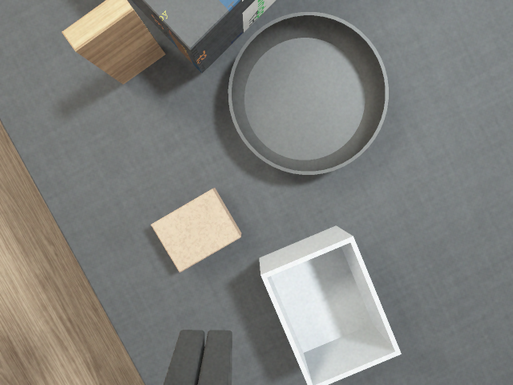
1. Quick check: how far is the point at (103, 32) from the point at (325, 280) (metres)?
0.224 metres
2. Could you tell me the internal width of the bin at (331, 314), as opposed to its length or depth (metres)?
0.059 metres
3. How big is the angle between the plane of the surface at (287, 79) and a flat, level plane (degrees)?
0 degrees
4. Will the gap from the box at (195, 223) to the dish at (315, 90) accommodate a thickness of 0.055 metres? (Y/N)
N
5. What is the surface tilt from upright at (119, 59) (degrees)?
0 degrees
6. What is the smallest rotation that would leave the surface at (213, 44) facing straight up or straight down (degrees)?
90 degrees
